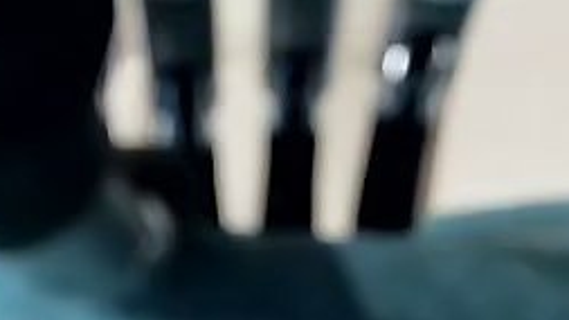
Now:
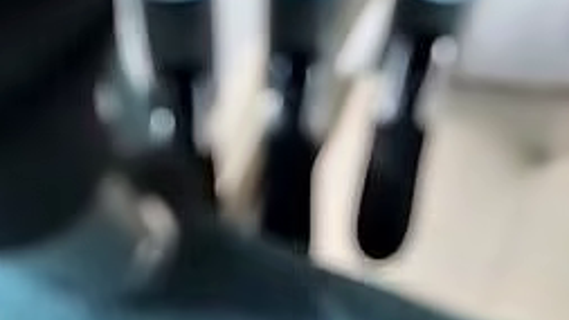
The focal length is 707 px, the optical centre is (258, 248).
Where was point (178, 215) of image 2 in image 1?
on the gripper
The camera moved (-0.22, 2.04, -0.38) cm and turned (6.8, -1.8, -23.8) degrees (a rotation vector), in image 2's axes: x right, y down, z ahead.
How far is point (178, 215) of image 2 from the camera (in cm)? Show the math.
Same point in image 1: it moves with the camera, so can't triangulate
Depth ≈ 9.3 cm
